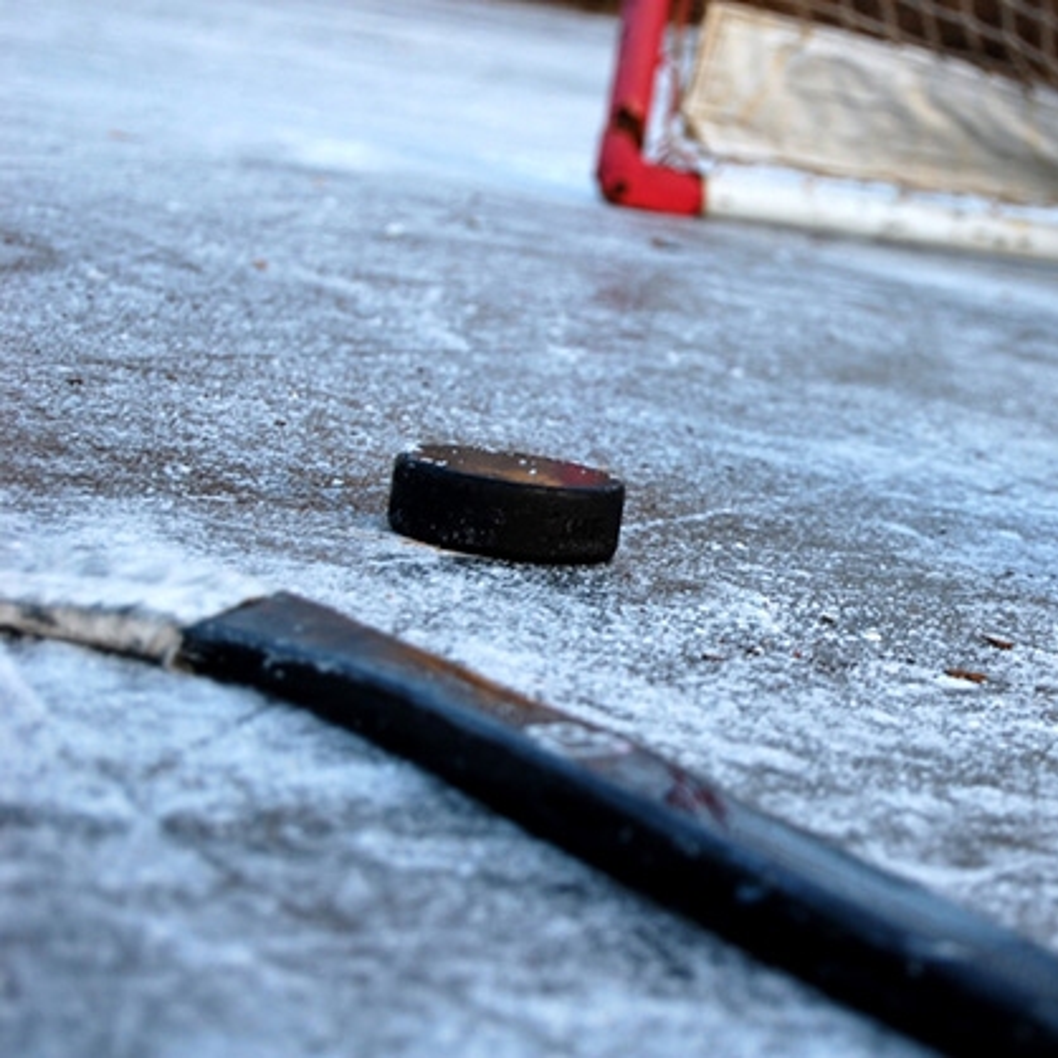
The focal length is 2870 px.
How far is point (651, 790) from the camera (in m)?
0.747
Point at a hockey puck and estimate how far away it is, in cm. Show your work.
Pixel: (507, 504)
Opposite edges: (393, 489), (621, 520)
Span in the image = √((621 - 393)² + (520 - 489)²) = 230 px
True span ≈ 7.6 cm
Depth = focal length · true span / span in the image = 2870 · 7.6 / 230 = 94.8 cm
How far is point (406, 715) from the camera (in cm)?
77.7
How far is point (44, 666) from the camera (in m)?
0.795
